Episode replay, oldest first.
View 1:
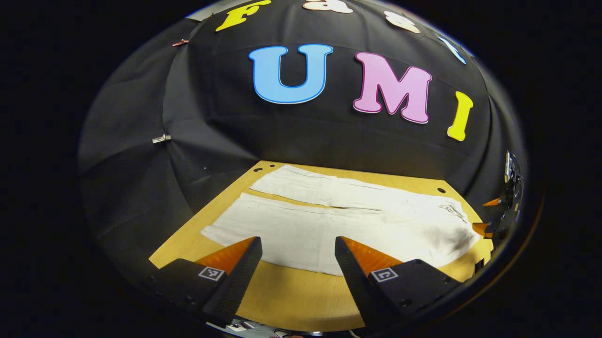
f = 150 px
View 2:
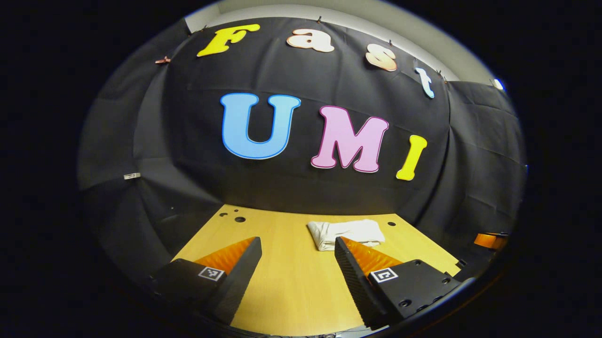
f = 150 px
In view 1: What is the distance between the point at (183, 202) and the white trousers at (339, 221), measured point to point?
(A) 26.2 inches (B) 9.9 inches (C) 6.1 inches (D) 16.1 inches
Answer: (A)
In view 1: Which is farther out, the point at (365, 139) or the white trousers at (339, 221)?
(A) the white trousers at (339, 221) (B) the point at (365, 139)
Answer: (B)
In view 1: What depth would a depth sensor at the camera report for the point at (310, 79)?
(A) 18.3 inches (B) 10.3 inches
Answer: (A)
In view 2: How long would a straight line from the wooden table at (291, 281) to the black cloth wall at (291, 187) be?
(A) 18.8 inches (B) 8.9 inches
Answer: (A)
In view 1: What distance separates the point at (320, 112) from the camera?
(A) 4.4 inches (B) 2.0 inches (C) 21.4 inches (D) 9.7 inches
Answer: (C)
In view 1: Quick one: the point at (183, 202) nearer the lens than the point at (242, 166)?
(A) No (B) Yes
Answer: (B)
